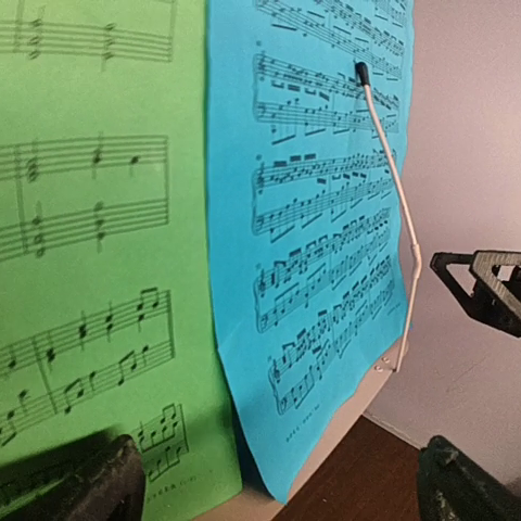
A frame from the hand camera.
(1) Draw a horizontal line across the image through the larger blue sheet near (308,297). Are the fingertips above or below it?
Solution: Below
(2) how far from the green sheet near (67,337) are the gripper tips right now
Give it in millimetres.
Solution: Approx. 65 millimetres
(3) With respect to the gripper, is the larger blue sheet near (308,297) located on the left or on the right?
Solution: Right
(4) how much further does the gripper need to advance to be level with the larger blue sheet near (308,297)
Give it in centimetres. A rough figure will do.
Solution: Approx. 8 centimetres
